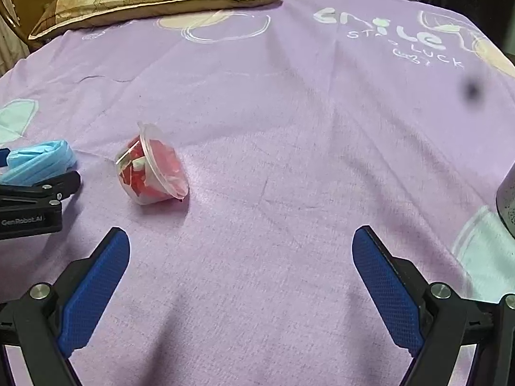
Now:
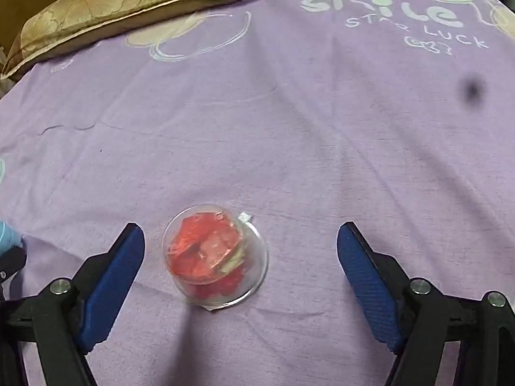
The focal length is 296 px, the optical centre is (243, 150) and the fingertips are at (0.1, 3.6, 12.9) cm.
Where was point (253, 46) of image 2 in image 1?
[272, 39]
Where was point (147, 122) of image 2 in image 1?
[182, 81]
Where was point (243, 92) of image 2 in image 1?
[263, 69]
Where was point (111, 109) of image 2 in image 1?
[148, 69]
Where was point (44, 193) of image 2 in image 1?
[82, 123]
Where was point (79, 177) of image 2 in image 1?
[118, 113]
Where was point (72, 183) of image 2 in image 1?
[111, 117]
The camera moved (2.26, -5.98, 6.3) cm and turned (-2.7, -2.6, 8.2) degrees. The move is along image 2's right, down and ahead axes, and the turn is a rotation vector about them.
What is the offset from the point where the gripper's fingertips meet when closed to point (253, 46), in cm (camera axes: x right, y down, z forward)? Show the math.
Same point in image 1: (272, 39)
Lens distortion: too large to triangulate
Depth ≈ 32.3 cm
Right of the camera ≈ 1.2 cm
Down from the camera ≈ -11.9 cm
Offset = (right, down, depth) - fingertips = (1.2, -11.9, 32.3) - (0.1, 3.6, 12.9) = (1.1, -15.5, 19.4) cm
Is that point where the fingertips would close? no
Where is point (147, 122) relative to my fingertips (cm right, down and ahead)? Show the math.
Same point in image 1: (182, 81)
Lens distortion: small
Without the rotation = (182, 81) rotated by (2.7, 2.6, -8.2) degrees = (185, 75)
Shift in y = 75 - 122 = -47 px
Pixels from centre = 75 - 150 = -75 px
Depth = (focal length * move down - pixels from centre * move ahead) / shift = (296 * (-5.98) - (-75) * 6.3) / (-47) = (-1770.08 - (-472.5)) / (-47) = -1297.58 / (-47) = 27.6 cm
Right of the camera ≈ -9.3 cm
Down from the camera ≈ -2.7 cm
Offset = (right, down, depth) - fingertips = (-9.3, -2.7, 27.6) - (0.1, 3.6, 12.9) = (-9.4, -6.3, 14.7) cm
Is that point where the fingertips would close? no
